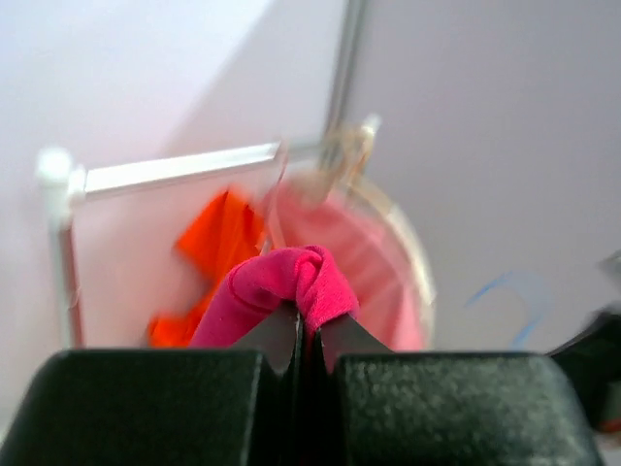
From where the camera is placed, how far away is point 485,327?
781mm

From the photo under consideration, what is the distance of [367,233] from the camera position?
23.15 inches

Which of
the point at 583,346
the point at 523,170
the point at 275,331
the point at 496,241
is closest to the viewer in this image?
the point at 275,331

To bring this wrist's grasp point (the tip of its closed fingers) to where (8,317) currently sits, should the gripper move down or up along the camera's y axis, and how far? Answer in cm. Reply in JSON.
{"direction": "down", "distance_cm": 10.9}

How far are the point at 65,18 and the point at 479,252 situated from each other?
0.76 meters

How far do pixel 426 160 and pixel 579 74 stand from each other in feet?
0.94

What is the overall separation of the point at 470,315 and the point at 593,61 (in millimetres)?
497

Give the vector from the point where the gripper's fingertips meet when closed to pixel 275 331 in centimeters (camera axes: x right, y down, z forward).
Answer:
(-0.7, 0.5, -6.0)

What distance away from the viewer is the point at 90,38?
48.7cm

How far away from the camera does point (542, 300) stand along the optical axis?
2.240 feet

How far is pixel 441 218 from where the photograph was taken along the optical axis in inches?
30.87

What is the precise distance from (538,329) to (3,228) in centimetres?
88.6

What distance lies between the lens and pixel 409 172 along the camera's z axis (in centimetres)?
80.7

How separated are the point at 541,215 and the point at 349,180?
0.34 metres

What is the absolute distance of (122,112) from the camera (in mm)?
556

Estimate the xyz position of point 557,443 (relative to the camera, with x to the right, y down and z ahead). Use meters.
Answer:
(0.019, 0.016, 0.030)

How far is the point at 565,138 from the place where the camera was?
0.59 meters

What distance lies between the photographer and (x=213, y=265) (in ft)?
2.65

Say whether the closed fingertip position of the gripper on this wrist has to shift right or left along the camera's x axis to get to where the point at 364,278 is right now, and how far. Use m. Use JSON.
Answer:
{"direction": "right", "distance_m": 0.082}

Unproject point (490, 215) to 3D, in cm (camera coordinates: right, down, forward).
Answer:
(33.2, -3.9, 71.0)

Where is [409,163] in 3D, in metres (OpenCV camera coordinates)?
(0.203, -0.153, 0.801)

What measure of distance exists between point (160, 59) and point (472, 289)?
704mm

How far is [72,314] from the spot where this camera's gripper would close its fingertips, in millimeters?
484

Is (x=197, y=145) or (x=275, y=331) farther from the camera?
(x=197, y=145)

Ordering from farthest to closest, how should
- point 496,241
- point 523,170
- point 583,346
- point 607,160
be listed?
point 496,241 → point 523,170 → point 607,160 → point 583,346

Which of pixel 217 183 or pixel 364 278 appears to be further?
pixel 217 183
